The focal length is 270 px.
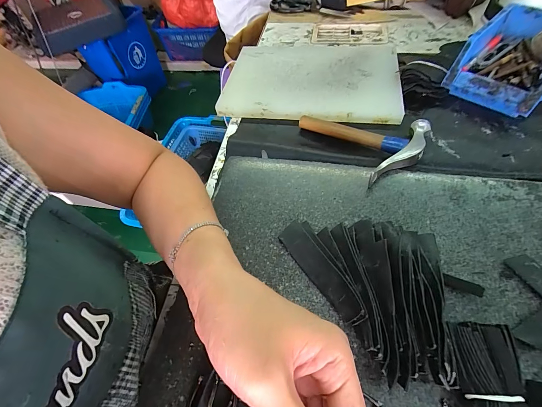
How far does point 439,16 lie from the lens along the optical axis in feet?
1.840

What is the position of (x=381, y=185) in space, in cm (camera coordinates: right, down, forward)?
(13.6, -2.2, 33.6)

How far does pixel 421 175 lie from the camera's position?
0.333 meters

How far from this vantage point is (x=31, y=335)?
0.439 feet

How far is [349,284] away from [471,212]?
6.70 inches

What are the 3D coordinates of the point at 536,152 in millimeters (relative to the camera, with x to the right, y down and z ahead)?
(344, -65, 354)

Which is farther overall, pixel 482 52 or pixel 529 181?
pixel 482 52

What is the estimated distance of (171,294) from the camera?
0.306m

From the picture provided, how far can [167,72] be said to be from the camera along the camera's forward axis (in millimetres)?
1869

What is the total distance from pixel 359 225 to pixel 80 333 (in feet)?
0.805

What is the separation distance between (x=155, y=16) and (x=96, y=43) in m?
0.505

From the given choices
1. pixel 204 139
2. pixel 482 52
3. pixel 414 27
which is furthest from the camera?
pixel 204 139

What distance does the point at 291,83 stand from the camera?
461 mm

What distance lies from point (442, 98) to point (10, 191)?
50.9 cm

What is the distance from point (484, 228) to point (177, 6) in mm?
1929

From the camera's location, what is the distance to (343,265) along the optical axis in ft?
0.869

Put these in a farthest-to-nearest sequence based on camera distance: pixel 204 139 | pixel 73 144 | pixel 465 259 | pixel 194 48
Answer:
pixel 194 48 > pixel 204 139 > pixel 465 259 > pixel 73 144

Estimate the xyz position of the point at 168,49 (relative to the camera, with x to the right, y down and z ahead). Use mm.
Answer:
(-683, -1020, 1817)

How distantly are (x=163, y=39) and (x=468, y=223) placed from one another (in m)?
2.061

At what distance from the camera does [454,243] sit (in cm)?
28.5

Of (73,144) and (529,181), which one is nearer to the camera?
(73,144)

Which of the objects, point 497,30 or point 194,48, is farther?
point 194,48

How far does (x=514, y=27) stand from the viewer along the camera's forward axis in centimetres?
42.5
